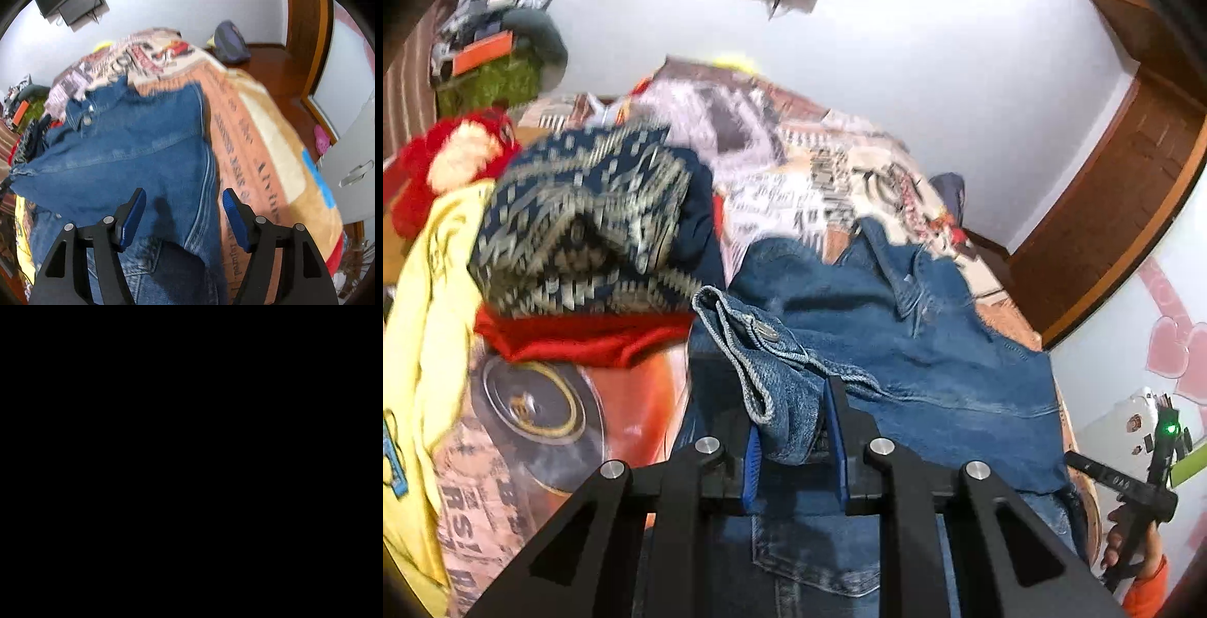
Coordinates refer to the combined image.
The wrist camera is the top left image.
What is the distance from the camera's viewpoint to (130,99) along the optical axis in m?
0.270

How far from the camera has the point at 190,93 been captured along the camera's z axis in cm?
20.2

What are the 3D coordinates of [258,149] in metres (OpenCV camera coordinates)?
(0.097, -0.007, 0.166)

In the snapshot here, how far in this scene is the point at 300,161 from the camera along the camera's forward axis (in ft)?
0.508

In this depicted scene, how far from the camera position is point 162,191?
0.501ft

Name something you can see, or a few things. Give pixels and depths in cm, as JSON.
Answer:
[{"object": "dark bag", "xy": [230, 42], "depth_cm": 97.4}, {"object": "jacket", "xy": [131, 154], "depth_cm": 19.6}]

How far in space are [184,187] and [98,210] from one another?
0.368 ft

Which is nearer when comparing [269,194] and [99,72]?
[269,194]

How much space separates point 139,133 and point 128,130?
0.097ft

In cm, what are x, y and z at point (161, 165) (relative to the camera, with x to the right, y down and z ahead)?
(-2.6, 1.2, 17.2)

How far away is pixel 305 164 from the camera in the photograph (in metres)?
0.154

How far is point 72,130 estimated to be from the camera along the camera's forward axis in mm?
262

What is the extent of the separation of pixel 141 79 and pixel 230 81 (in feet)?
0.751

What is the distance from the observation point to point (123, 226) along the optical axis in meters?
0.067

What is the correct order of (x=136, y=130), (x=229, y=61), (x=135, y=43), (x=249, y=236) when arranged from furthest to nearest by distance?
(x=229, y=61) → (x=135, y=43) → (x=136, y=130) → (x=249, y=236)

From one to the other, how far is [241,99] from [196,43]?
144.5 cm

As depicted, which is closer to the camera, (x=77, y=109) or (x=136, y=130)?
(x=136, y=130)

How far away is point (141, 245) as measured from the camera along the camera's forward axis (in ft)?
0.381
